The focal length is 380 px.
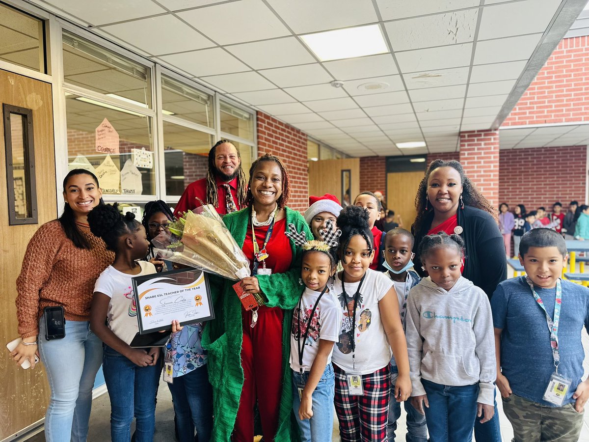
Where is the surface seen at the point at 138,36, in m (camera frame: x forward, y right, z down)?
(2.92, -1.21, -1.43)

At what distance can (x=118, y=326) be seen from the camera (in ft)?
5.62

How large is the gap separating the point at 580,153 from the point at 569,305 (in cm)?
1041

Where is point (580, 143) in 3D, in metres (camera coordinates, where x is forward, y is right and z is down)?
(9.27, 7.06, -1.91)

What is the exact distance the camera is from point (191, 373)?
1835 mm

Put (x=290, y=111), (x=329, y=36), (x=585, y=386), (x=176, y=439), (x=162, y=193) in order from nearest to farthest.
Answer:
(x=585, y=386) < (x=176, y=439) < (x=329, y=36) < (x=162, y=193) < (x=290, y=111)

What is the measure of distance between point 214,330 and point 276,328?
0.31m

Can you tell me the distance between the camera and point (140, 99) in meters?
3.50

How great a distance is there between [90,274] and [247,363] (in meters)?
0.90

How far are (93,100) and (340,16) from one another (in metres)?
2.07

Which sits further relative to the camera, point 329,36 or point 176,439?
point 329,36

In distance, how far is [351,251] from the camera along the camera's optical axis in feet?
5.51

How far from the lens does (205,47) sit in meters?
3.12

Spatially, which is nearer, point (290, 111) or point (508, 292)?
point (508, 292)

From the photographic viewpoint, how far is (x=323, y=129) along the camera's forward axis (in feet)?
21.2

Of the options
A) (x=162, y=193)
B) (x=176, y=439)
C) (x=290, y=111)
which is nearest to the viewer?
(x=176, y=439)

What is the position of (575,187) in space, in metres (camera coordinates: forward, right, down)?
(9.75, 7.29, -0.87)

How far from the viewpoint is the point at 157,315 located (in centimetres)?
157

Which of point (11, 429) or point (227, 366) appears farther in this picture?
point (11, 429)

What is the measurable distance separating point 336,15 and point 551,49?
1.99m

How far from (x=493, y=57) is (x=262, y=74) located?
214cm

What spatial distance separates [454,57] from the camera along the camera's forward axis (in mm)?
3361

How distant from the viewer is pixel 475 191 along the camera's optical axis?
6.51ft
